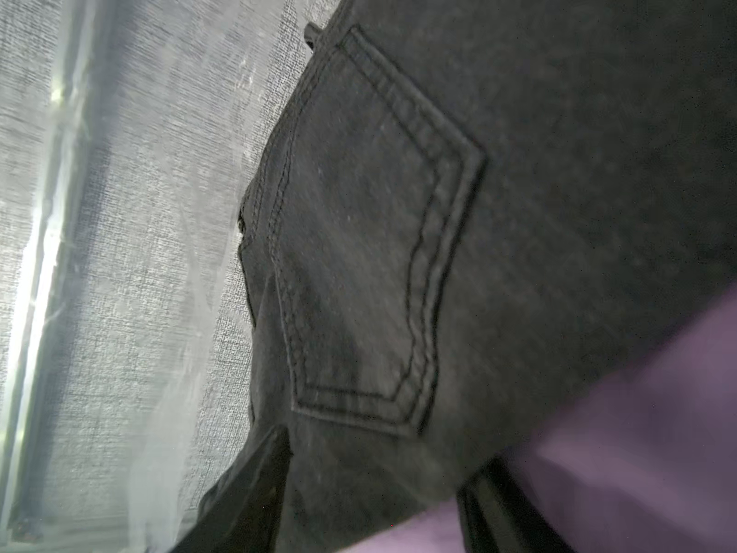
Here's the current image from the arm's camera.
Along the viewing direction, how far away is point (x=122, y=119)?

The camera is 39.9 cm from point (x=122, y=119).

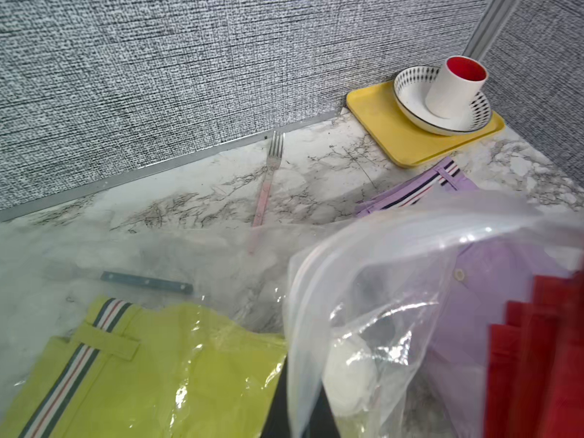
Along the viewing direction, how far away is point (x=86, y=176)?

The camera is 39.0 cm from point (x=86, y=176).

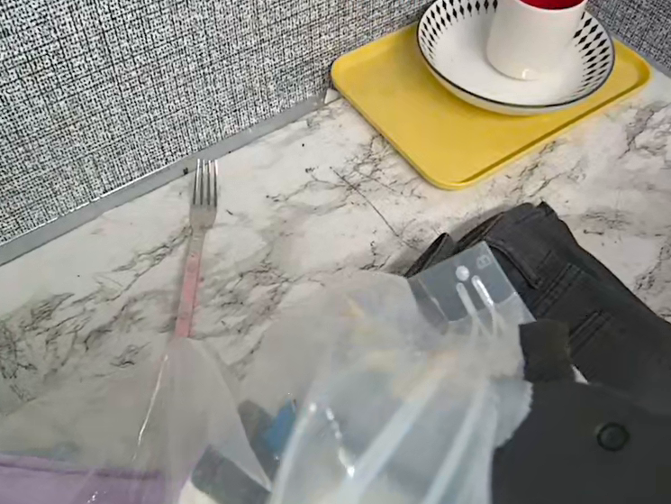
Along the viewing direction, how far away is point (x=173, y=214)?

The camera is 56.1 cm from point (x=173, y=214).

